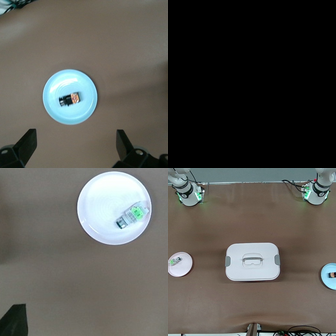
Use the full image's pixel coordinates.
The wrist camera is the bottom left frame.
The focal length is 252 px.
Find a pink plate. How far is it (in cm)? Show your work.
Pixel: (97, 212)
Edge pixels: (77, 208), (152, 208)
Size in the image = 152 − 77 = 75 px
Real size ≈ 18.6 cm
Distance = focal length × real size ÷ size in the image = 252 × 18.6 ÷ 75 = 62.5 cm
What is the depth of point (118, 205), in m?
0.636
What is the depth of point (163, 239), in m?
0.652
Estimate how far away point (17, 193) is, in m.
0.640
